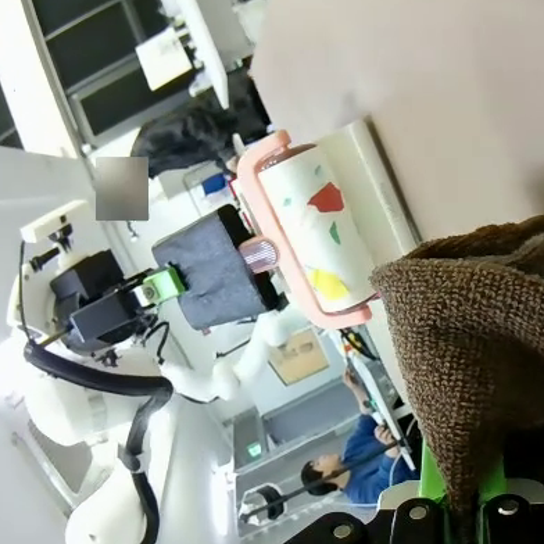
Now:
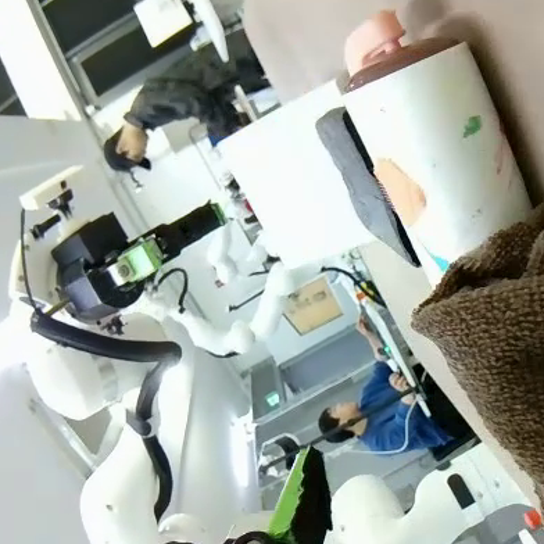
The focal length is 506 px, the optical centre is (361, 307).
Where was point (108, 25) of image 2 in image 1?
[109, 65]
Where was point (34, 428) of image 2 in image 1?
[15, 462]
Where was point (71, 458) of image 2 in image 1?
[52, 496]
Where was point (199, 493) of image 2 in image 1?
[179, 537]
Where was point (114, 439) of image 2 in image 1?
[95, 480]
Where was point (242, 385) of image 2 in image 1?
[224, 434]
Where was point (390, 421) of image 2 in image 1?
[374, 474]
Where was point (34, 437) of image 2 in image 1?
[14, 471]
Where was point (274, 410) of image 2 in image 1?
[255, 460]
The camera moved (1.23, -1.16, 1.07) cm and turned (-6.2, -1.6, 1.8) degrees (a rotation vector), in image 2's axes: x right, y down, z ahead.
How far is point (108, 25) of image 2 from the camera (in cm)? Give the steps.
In image 1: (109, 65)
Lens distortion: too large to triangulate
Depth by eye ≈ 486.0 cm
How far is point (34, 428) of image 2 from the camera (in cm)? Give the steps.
In image 1: (15, 462)
Lens distortion: too large to triangulate
Depth by eye ≈ 216.9 cm
